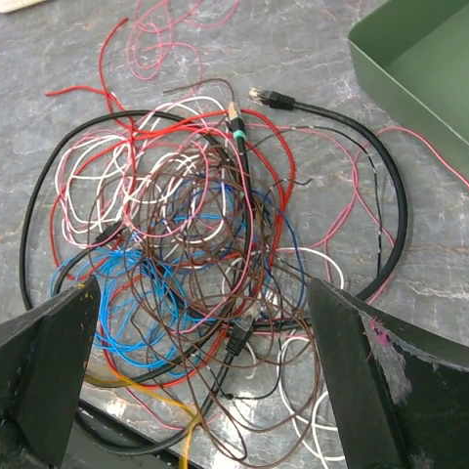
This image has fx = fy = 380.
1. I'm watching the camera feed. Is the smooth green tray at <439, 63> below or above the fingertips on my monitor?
The smooth green tray at <439, 63> appears above the fingertips in the image.
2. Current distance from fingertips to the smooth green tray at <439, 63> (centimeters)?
Close to 28.1 centimeters.
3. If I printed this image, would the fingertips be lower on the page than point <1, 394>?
No.
